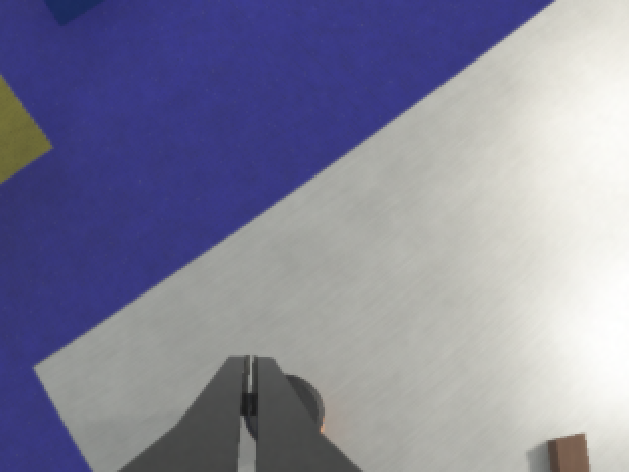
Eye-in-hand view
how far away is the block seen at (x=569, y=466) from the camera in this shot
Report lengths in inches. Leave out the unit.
18.9
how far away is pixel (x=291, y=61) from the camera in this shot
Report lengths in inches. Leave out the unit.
63.8
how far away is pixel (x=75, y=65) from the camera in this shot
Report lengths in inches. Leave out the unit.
64.3
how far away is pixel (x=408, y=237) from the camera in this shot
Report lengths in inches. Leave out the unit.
22.9
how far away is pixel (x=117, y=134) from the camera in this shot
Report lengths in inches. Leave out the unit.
61.0
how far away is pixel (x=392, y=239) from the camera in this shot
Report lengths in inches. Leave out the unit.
22.8
